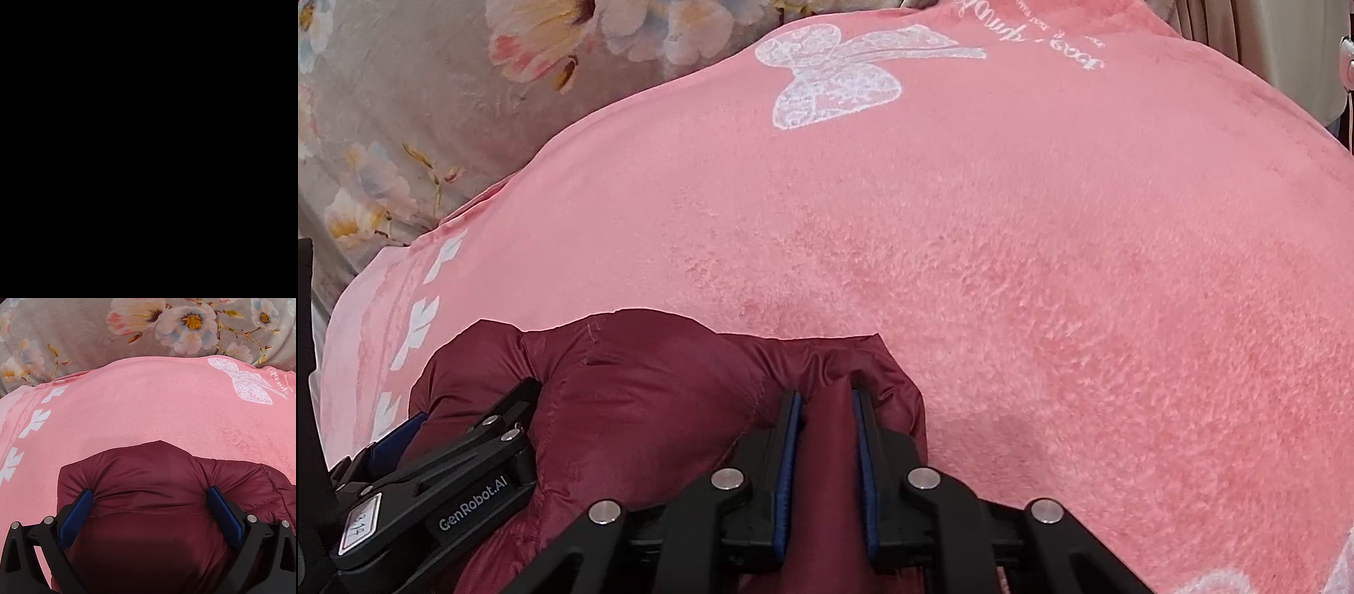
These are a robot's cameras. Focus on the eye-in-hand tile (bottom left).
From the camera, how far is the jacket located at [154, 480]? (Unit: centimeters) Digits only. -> 10.2
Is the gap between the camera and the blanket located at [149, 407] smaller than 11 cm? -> nope
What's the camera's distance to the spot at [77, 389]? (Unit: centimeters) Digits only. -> 36.1
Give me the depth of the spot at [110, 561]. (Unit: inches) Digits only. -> 2.8
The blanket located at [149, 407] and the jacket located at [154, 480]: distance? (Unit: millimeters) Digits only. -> 177
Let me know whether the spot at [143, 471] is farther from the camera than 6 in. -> nope
